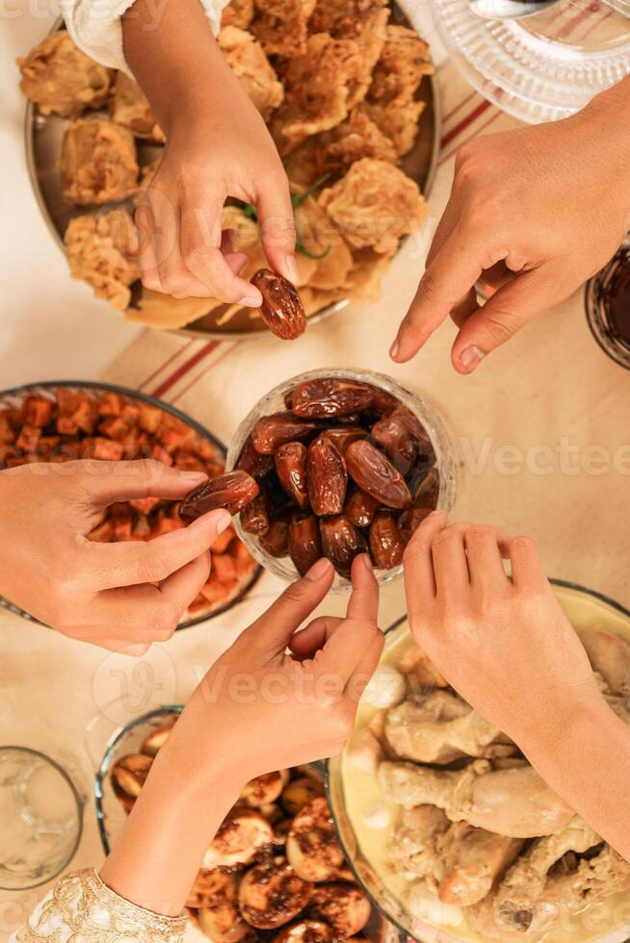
depth reading for the fried fritter at x=315, y=89 (centimeters)	69.6
depth reading for the clear glass bowl at x=376, y=381 (centimeters)	66.5
depth reading for the brown dried date fruit at x=330, y=397 (centimeters)	64.9
depth reading for the glass bowl of dates at x=340, y=472 (centimeters)	63.4
depth reading for the spot at x=224, y=626 (centimeters)	73.8
